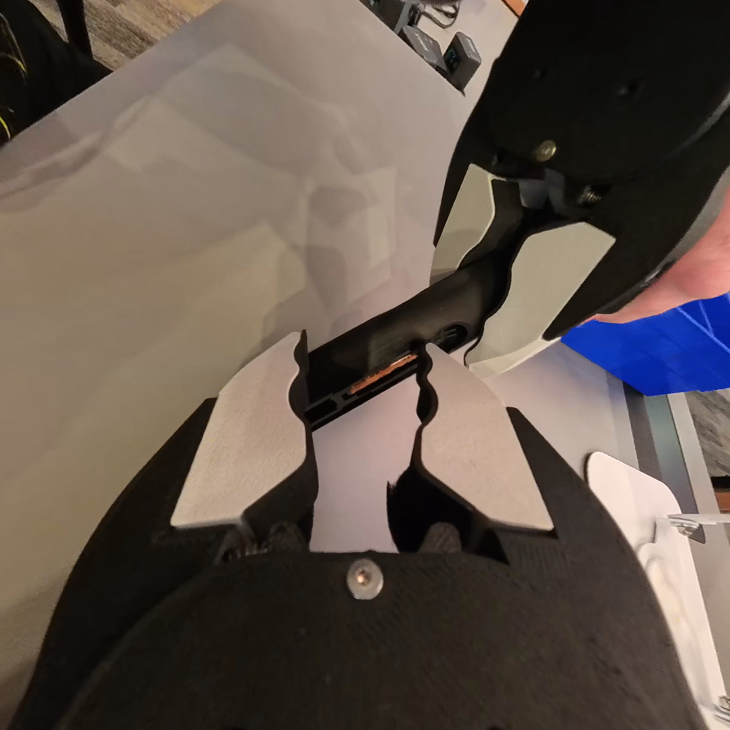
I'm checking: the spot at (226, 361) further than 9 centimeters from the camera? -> Yes
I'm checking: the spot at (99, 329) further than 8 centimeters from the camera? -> Yes
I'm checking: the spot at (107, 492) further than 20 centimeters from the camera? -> No
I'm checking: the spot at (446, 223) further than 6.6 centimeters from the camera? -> Yes
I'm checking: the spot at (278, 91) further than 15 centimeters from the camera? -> Yes
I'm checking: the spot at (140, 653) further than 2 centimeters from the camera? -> Yes
